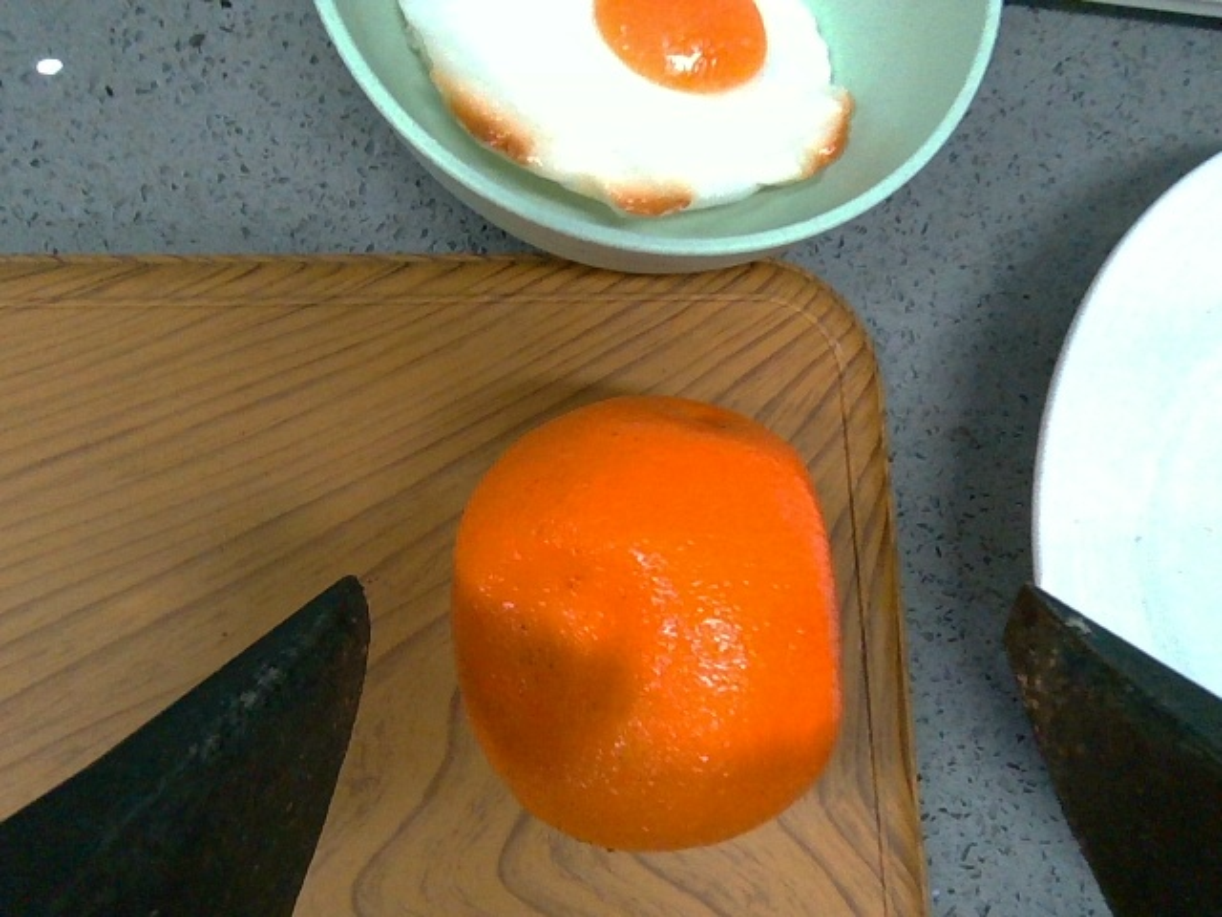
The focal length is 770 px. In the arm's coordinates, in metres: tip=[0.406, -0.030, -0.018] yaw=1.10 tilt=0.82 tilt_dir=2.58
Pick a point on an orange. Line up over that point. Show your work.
Orange: at (646, 629)
Going straight down, the gripper lands at: (687, 608)
Gap right in the picture: about -0.005 m
Gap up in the picture: about -0.003 m
Picture right, in the arm's axes = (cos(yaw), sin(yaw)) = (cos(1.10), sin(1.10)) = (0.454, 0.891)
Picture up, in the arm's axes = (-sin(yaw), cos(yaw)) = (-0.891, 0.454)
Move = gap right * picture right + gap up * picture up = -0.005 * (0.454, 0.891) + (-0.003) * (-0.891, 0.454) = (0.000, -0.006) m
New position = tip + move = (0.406, -0.030) + (0.000, -0.006) = (0.406, -0.036) m
Length of the move = sqrt(0.000^2 + (-0.006)^2) = 0.006 m
Lined up already (within 0.02 m)? 0.006 < 0.02, so yes
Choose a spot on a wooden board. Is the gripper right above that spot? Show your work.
Wooden board: at (235, 434)
Going straight down, the gripper lands at: (687, 608)
Gap right in the picture: about -0.083 m
Gap up in the picture: about 0.040 m
Picture right, in the arm's axes = (cos(yaw), sin(yaw)) = (cos(1.10), sin(1.10)) = (0.454, 0.891)
Picture up, in the arm's axes = (-sin(yaw), cos(yaw)) = (-0.891, 0.454)
Move = gap right * picture right + gap up * picture up = -0.083 * (0.454, 0.891) + 0.040 * (-0.891, 0.454) = (-0.073, -0.056) m
New position = tip + move = (0.406, -0.030) + (-0.073, -0.056) = (0.333, -0.086) m
Length of the move = sqrt((-0.073)^2 + (-0.056)^2) = 0.092 m
Lined up (within 0.02 m)? 0.092 >= 0.02, so no
